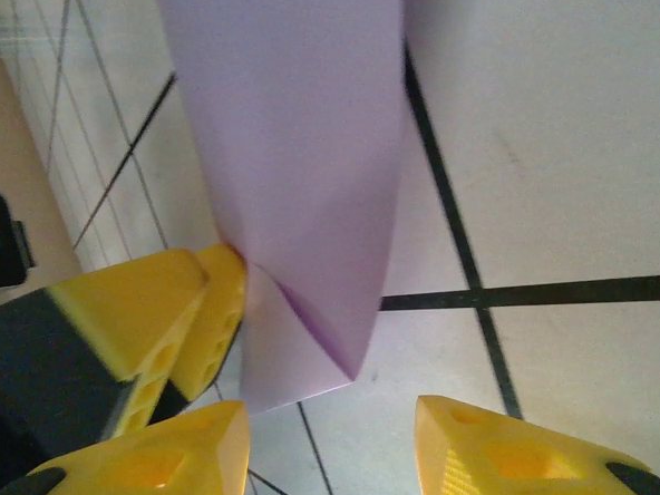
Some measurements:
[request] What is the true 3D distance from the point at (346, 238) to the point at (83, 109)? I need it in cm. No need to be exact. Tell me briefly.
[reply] Somewhere around 28 centimetres.
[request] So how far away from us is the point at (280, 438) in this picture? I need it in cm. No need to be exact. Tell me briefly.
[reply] It's 20 centimetres away.
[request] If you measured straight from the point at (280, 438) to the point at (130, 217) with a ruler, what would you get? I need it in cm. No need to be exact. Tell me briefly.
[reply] I'd say 18 centimetres.
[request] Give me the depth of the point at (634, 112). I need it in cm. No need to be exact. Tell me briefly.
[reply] It's roughly 6 centimetres from the lens.
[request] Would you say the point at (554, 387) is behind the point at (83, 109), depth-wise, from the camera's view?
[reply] No
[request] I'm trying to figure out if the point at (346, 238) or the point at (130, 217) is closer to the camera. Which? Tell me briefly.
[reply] Pretty sure it's the point at (346, 238).
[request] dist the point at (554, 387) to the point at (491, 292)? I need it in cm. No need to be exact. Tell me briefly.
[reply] I'd say 2 centimetres.
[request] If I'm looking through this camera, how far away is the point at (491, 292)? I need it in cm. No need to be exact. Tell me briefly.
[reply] The point at (491, 292) sits about 9 centimetres away.
